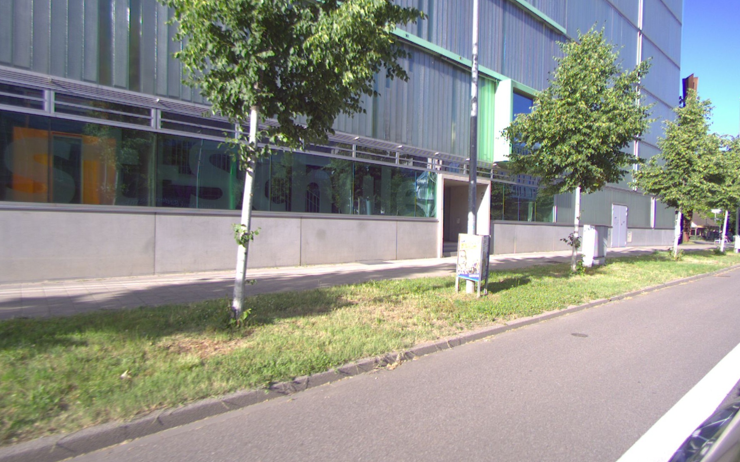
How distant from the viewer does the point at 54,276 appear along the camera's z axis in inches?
320

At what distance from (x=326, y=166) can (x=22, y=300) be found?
45.9 ft

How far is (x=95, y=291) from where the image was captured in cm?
706

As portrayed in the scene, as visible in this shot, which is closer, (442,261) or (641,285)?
(641,285)

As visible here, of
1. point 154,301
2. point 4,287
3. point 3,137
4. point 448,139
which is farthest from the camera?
point 448,139

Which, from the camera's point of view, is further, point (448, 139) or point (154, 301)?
point (448, 139)

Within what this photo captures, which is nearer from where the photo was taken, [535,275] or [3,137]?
[3,137]

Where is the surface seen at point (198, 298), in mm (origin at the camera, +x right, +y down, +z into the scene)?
(-2868, 1084, 6996)

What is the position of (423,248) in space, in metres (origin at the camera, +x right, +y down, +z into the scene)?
(1.91, 0.61, 15.01)

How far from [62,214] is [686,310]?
39.2 ft

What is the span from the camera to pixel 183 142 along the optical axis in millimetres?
13552

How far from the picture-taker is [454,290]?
8.82 metres

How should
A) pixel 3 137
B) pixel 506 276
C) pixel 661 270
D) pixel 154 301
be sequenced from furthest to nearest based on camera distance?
pixel 661 270 → pixel 506 276 → pixel 3 137 → pixel 154 301

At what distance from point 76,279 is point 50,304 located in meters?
2.27

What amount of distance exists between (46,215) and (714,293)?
14472 millimetres

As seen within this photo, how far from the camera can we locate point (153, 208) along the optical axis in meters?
9.22

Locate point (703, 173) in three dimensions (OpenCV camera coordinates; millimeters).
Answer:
(13847, -2294, 17381)

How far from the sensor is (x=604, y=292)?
897 centimetres

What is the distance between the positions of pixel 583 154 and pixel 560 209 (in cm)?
1174

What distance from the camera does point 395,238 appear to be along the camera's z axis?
46.2 ft

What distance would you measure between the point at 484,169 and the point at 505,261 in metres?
4.47

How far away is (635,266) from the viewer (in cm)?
1407

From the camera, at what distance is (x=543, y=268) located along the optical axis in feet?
42.0
